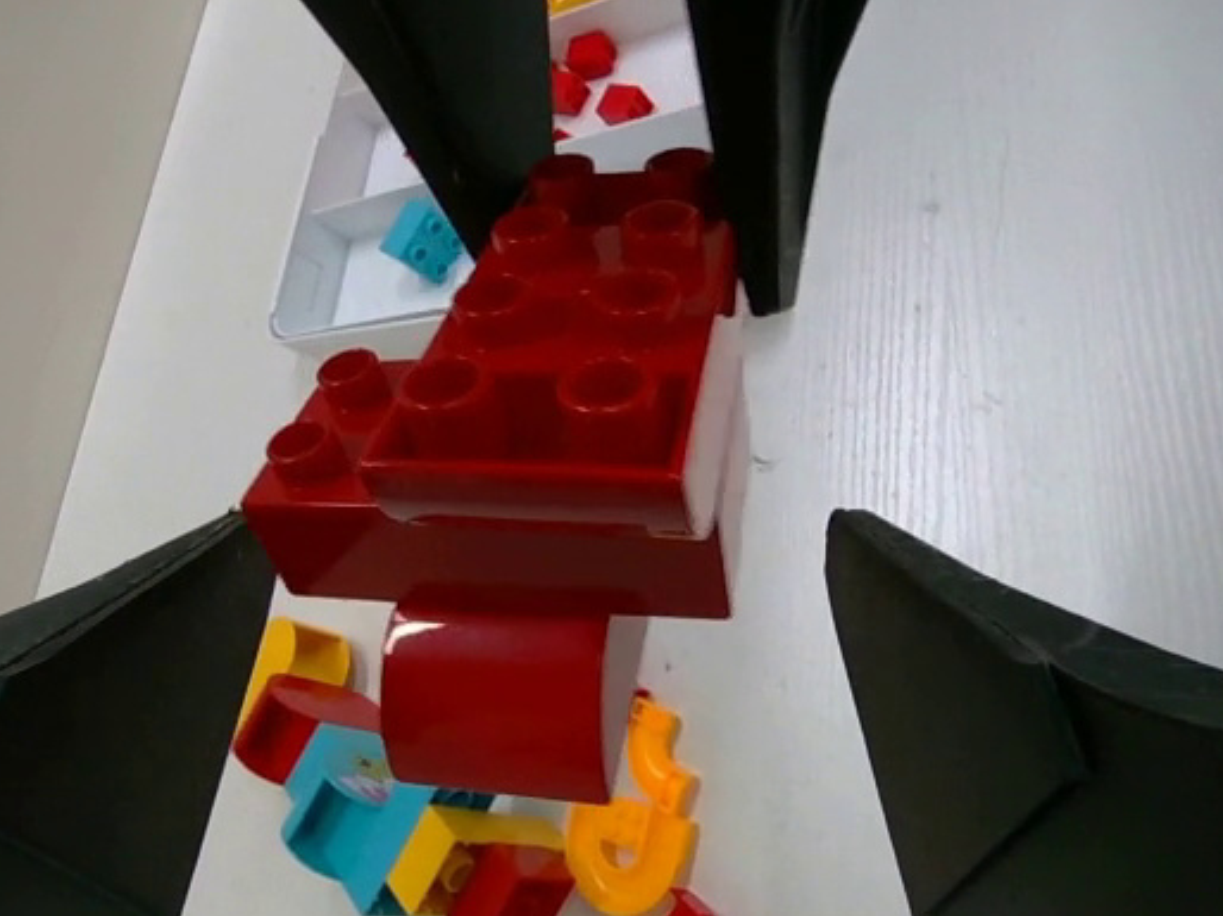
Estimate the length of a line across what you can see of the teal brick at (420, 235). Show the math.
Physical size: about 3.8 cm
Edge pixels: (395, 217), (456, 261)
Apparent size = sqrt((456 - 395)^2 + (261 - 217)^2) = 75 px
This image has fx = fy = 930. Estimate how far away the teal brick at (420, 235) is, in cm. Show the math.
Distance = focal length * physical size / apparent size = 930 * 3.8 / 75 = 47.1 cm
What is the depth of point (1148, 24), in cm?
34.2
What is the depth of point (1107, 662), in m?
0.083
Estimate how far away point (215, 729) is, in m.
0.129
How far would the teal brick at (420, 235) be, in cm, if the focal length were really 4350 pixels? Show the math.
Distance = focal length * physical size / apparent size = 4350 * 3.8 / 75 = 220.4 cm
